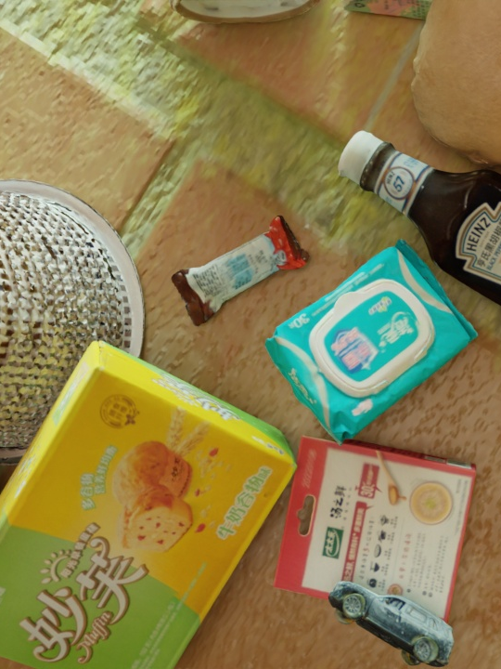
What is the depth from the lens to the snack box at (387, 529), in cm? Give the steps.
Opposite edges: (287, 506), (464, 539)
Physical size across the view ≈ 13.0 cm
Apparent size = √((464 - 287)² + (539 - 506)²) = 180 px
Focal length ≈ 850 px
Distance from the camera = focal length × physical size / apparent size = 850 × 13.0 / 180 = 61.4 cm
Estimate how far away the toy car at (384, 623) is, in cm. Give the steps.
Opposite edges: (335, 585), (449, 658)
Physical size across the view ≈ 9.1 cm
Apparent size = √((449 - 335)² + (658 - 585)²) = 135 px
Distance from the camera = focal length × physical size / apparent size = 850 × 9.1 / 135 = 57.3 cm
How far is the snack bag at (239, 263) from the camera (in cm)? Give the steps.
Opposite edges: (183, 301), (296, 238)
Physical size across the view ≈ 9.8 cm
Apparent size = √((296 - 183)² + (301 - 238)²) = 129 px
Distance from the camera = focal length × physical size / apparent size = 850 × 9.8 / 129 = 64.6 cm
